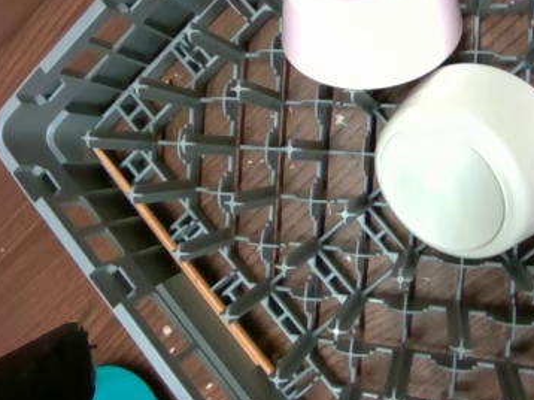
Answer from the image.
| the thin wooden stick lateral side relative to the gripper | left |
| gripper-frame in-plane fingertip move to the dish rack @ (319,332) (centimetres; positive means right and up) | (-0.2, -20.5) |
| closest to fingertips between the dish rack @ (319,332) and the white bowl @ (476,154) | white bowl |
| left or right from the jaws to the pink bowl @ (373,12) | right |
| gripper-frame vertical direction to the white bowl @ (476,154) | down |
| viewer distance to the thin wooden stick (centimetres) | 38.6 |
